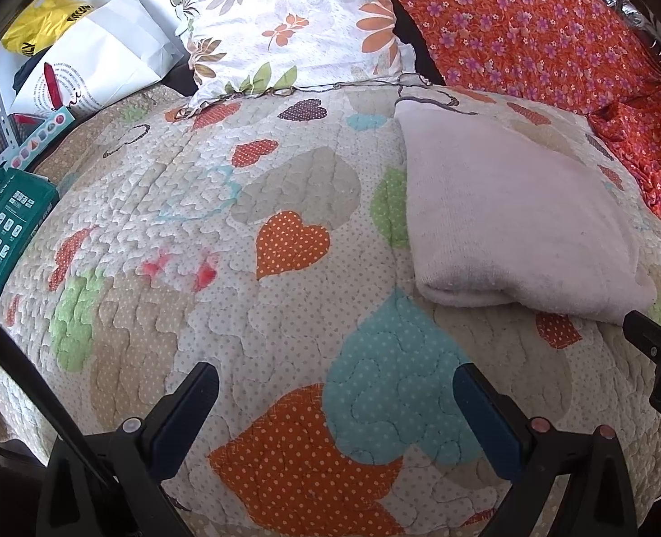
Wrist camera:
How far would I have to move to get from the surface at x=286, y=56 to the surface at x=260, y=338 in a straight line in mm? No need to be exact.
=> approx. 456 millimetres
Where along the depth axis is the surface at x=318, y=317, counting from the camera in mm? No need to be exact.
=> approx. 154 millimetres
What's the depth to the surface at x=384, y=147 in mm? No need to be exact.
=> approx. 267 millimetres
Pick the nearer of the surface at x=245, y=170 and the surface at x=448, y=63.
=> the surface at x=245, y=170
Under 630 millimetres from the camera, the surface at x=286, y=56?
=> yes
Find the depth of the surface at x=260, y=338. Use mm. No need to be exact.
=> approx. 149 millimetres
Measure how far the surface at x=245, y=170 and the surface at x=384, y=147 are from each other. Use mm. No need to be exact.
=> approx. 147 millimetres
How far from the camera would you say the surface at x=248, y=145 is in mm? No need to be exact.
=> approx. 310 millimetres
